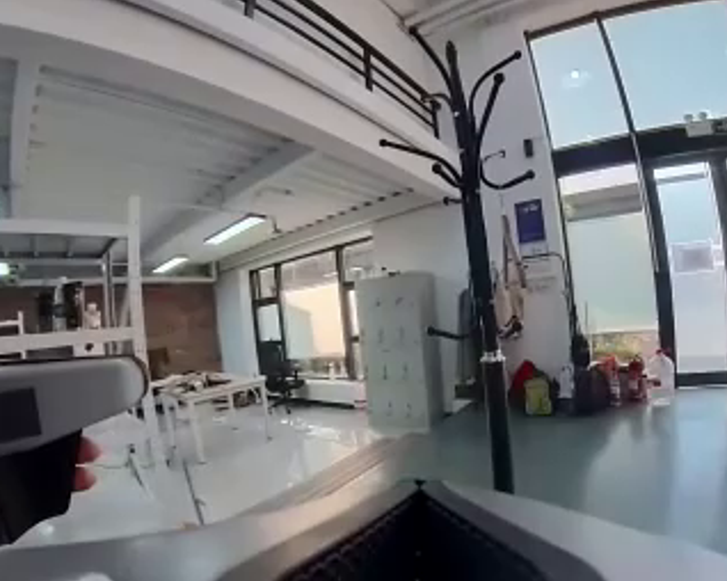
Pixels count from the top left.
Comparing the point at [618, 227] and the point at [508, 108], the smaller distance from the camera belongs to the point at [618, 227].
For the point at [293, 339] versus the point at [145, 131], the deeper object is the point at [293, 339].
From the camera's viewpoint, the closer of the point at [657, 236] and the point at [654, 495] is the point at [654, 495].
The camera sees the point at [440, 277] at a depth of 3.94m.
